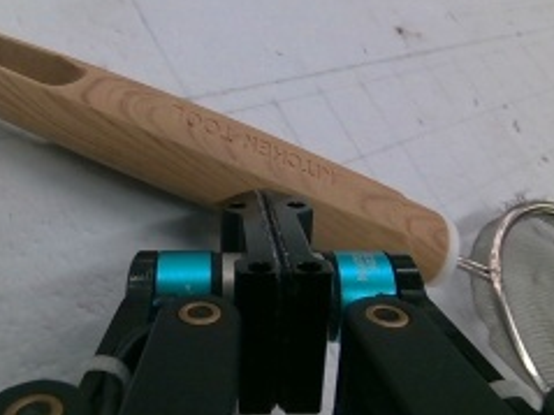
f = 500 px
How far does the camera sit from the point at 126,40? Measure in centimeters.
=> 12.6 centimetres
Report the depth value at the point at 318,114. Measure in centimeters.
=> 15.1 centimetres
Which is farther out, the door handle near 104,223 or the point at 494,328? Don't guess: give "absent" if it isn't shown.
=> absent
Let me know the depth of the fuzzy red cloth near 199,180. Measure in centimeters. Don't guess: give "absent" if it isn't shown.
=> absent
